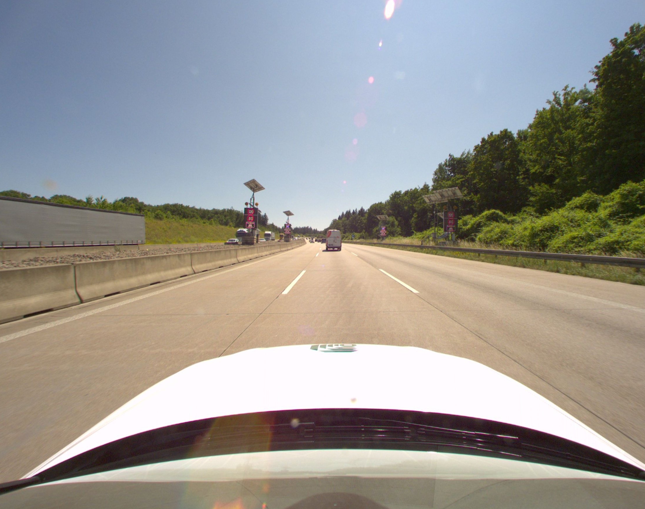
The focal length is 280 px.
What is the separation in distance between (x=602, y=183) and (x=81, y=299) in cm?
3527

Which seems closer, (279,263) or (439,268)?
(439,268)

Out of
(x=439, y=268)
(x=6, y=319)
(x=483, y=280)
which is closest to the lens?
(x=6, y=319)

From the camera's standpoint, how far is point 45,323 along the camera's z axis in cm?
577

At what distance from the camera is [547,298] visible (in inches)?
266

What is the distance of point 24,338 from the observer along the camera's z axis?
4.88 meters

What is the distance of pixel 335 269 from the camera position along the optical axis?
1446 cm

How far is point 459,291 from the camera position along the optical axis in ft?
25.8

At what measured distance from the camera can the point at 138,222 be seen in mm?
28078

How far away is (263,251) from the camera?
27.8 m

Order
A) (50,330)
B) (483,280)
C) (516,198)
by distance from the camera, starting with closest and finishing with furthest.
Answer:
(50,330) → (483,280) → (516,198)

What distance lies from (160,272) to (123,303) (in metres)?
3.84

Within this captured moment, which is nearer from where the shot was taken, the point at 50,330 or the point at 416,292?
the point at 50,330

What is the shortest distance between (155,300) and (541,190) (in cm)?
4239

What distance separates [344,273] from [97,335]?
920 cm

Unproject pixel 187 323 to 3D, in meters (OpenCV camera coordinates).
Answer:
(-2.58, 1.28, 5.58)

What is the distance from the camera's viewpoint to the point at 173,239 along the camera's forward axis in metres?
58.6

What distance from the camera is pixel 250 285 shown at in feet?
32.6

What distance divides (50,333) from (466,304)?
805cm

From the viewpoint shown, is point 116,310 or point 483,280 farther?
point 483,280

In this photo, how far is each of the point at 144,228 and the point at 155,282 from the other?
73.8 ft

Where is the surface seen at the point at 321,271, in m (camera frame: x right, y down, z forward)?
(-0.04, 0.78, 13.80)

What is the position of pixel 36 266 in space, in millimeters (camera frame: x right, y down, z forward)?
(-7620, 294, 7794)
